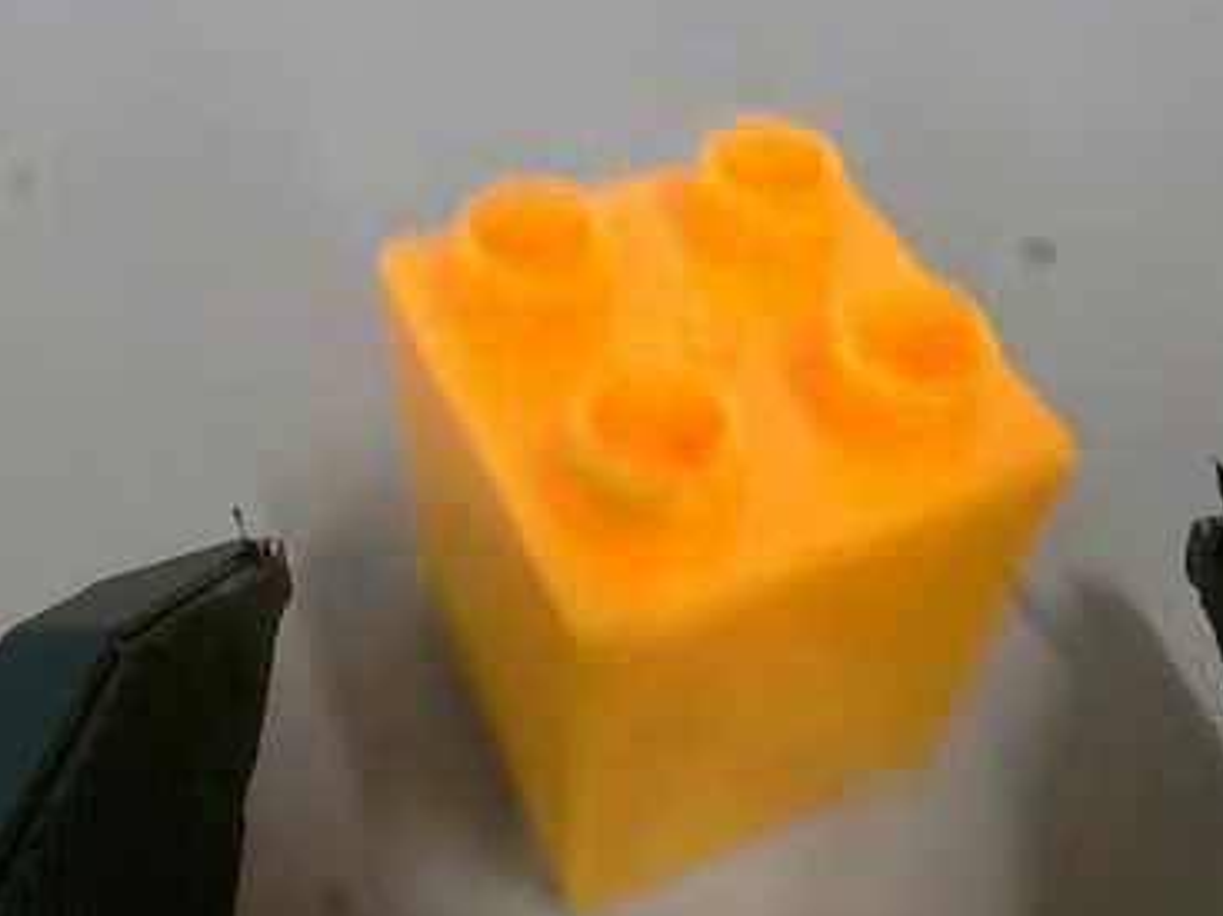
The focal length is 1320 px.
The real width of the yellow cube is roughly 4.2cm.
